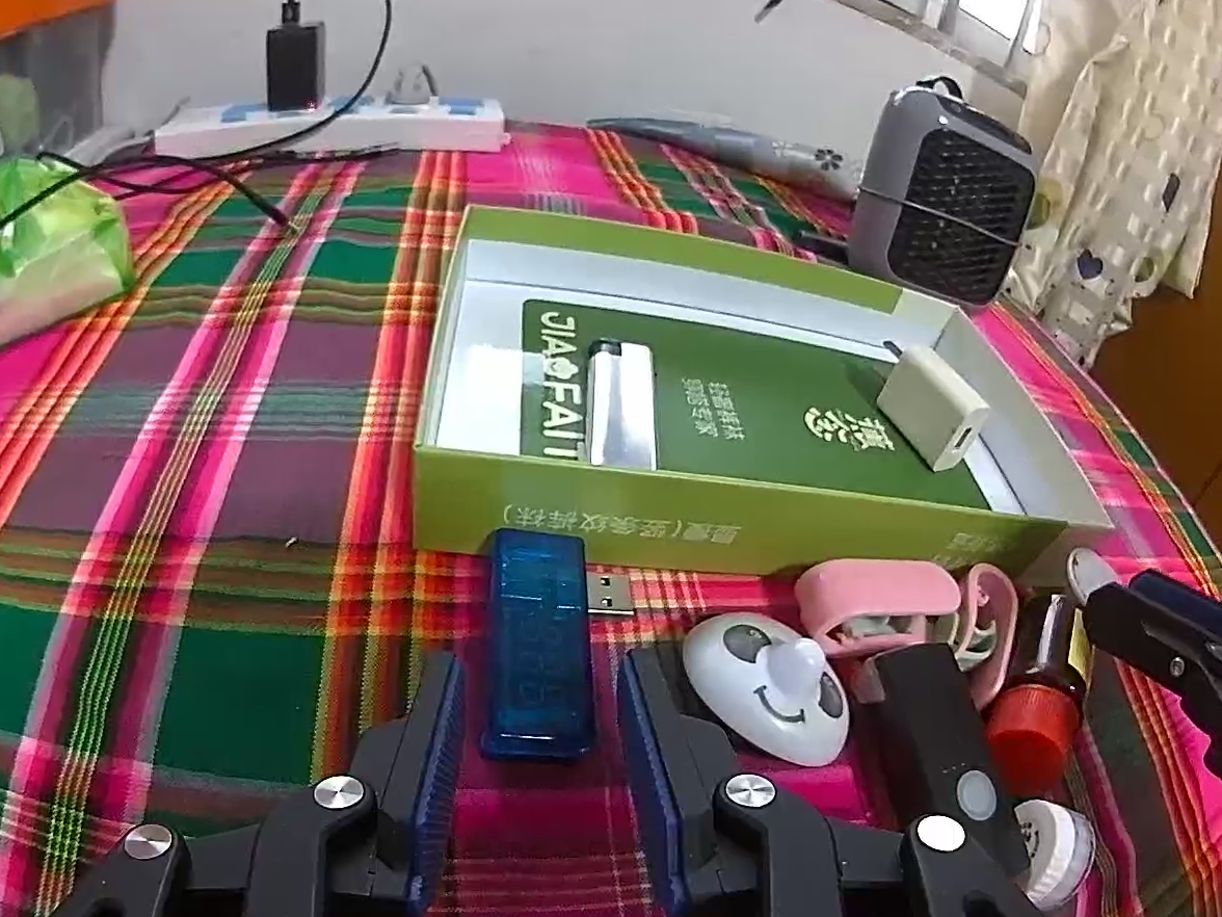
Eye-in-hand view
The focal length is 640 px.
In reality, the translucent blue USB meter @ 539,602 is 2.1 centimeters wide.
